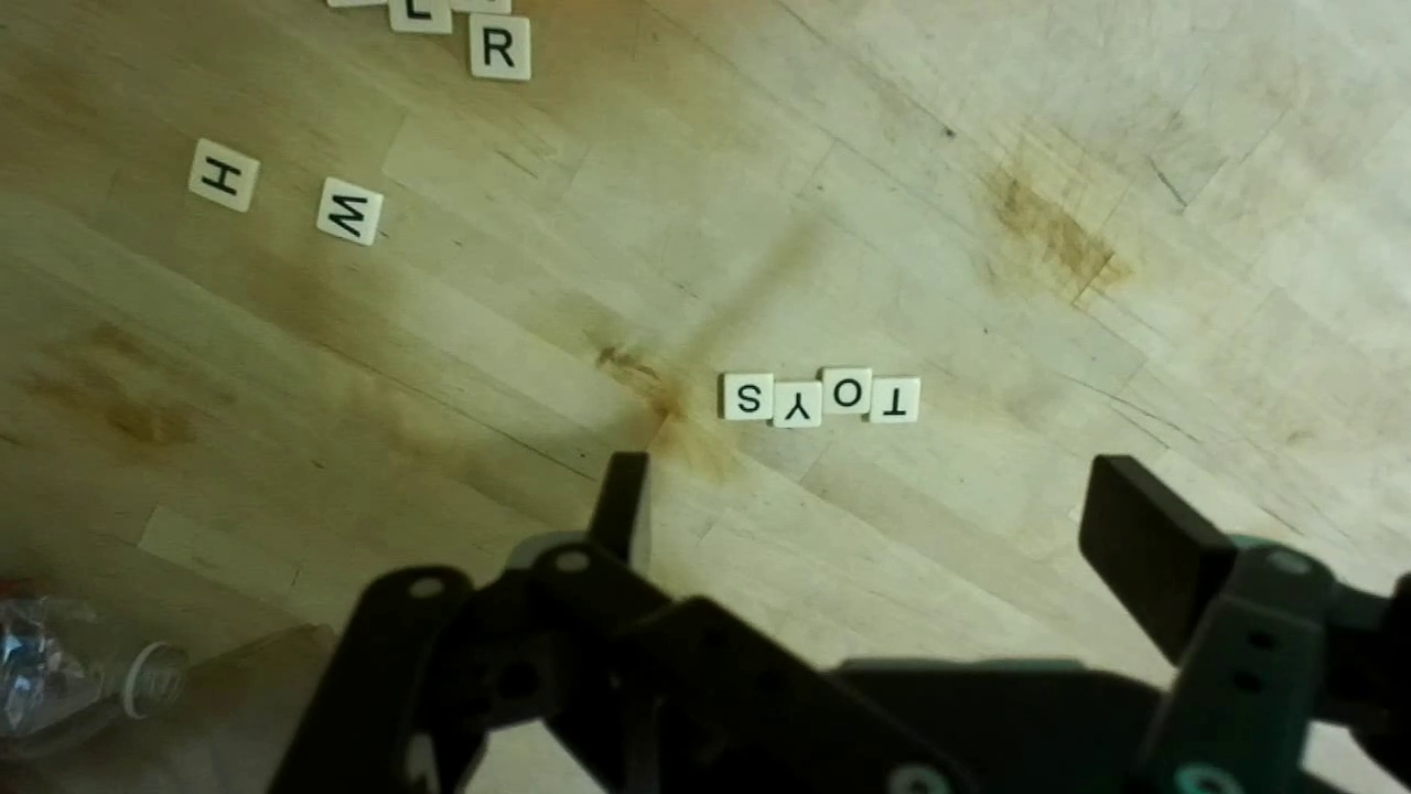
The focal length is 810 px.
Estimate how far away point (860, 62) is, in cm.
26.7
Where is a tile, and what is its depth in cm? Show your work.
Position in the image: (223, 178)
Opposite edges: (212, 201), (233, 150)
Span in pixels = √((233 - 212)² + (201 - 150)²) = 55 px
Actual span ≈ 1.9 cm
Depth = focal length × actual span / span in pixels = 810 × 1.9 / 55 = 28.0 cm
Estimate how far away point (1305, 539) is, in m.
0.345
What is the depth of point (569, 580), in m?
0.110
